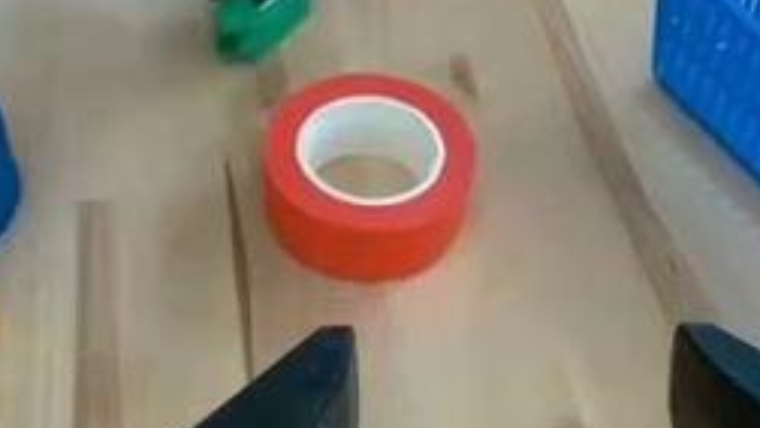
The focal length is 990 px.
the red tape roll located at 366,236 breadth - 5.7 cm
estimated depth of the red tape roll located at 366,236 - 26.7 cm
